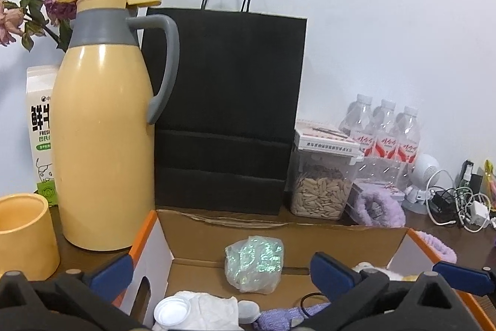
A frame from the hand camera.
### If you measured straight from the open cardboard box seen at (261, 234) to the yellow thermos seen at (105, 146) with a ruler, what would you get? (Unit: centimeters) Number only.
20.4

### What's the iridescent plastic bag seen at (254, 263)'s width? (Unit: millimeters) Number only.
60

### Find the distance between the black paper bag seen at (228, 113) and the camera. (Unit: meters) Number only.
0.429

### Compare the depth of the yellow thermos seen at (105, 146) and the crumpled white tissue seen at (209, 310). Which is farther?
yellow thermos

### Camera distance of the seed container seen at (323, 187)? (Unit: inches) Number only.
17.8

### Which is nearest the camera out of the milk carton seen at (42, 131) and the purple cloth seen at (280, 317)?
purple cloth

